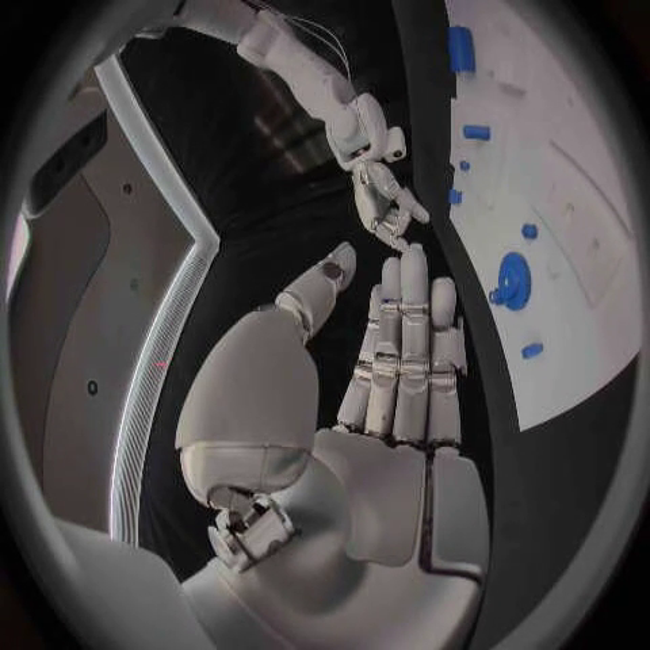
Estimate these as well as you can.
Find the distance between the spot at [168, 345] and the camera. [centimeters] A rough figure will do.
104 cm
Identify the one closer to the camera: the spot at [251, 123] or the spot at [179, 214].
the spot at [251, 123]
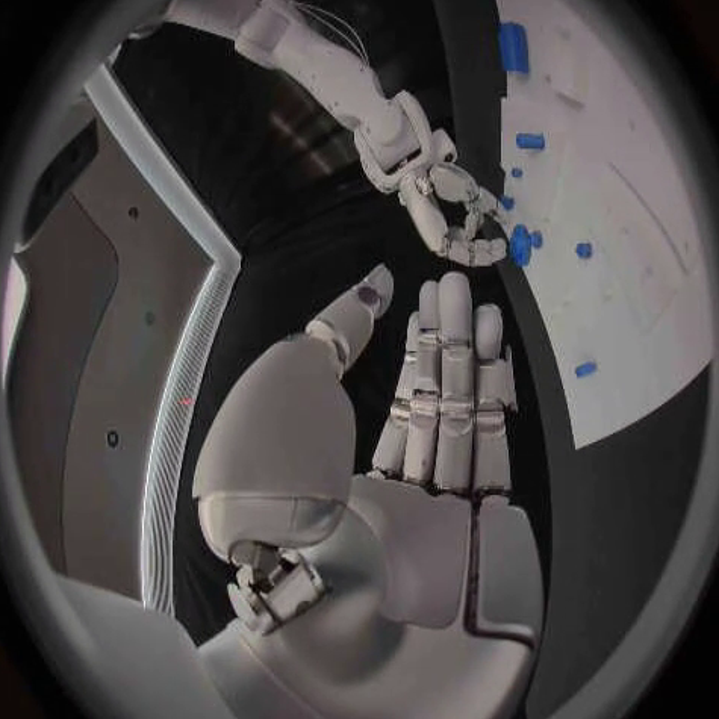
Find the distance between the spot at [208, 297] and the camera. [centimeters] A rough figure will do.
126 cm
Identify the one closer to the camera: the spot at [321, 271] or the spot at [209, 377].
the spot at [321, 271]
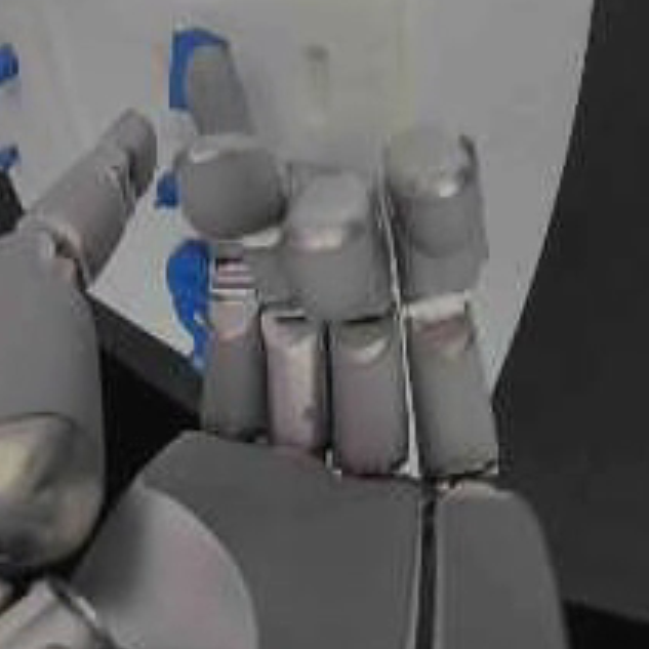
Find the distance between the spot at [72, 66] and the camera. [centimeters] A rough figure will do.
16 cm
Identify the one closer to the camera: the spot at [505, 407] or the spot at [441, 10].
the spot at [441, 10]
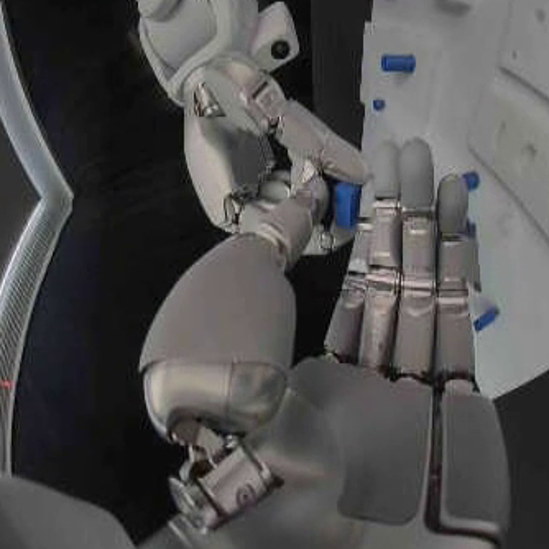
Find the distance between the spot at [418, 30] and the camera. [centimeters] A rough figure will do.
14 cm
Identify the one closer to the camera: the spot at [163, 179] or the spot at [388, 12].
the spot at [388, 12]
